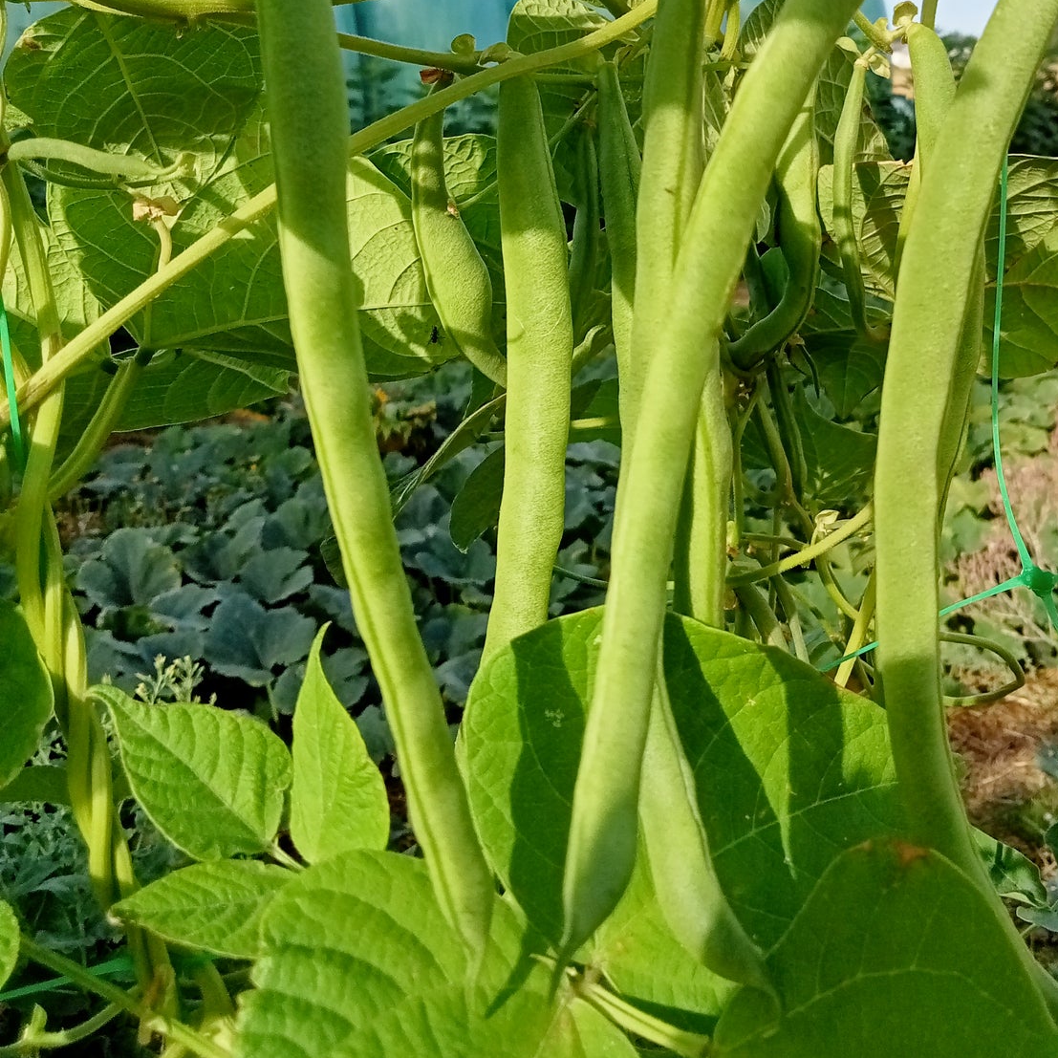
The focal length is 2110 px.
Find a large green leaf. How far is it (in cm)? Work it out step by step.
Pixel: (735, 756)
Edge pixels: (466, 766), (894, 800)
Size in the image = √((894 - 466)² + (800 - 766)²) = 429 px
Actual size ≈ 7.7 cm
Depth = focal length × actual size / size in the image = 2110 × 7.7 / 429 = 37.9 cm
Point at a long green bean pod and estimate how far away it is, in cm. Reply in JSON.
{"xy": [332, 319], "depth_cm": 31.6}
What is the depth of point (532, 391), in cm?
42.6
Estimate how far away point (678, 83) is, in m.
0.377
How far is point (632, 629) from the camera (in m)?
0.325
